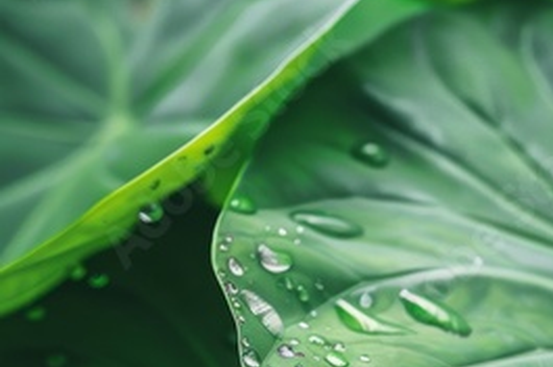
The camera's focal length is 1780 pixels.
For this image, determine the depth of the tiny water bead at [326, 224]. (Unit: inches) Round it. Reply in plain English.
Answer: In this image, the depth of the tiny water bead at [326, 224] is roughly 10 inches.
